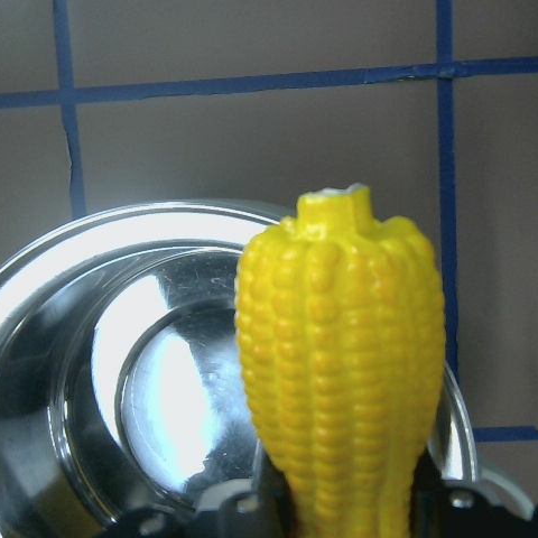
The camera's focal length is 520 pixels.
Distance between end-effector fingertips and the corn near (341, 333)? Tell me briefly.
approx 6.2cm
